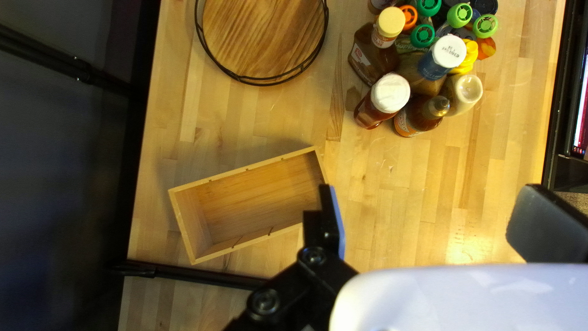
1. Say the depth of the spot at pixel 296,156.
Roughly 60.6 cm
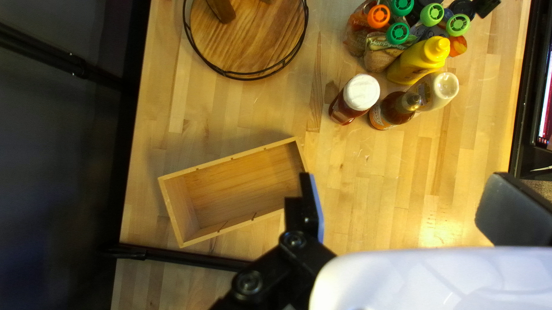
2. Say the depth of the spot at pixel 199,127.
Roughly 62.4 cm
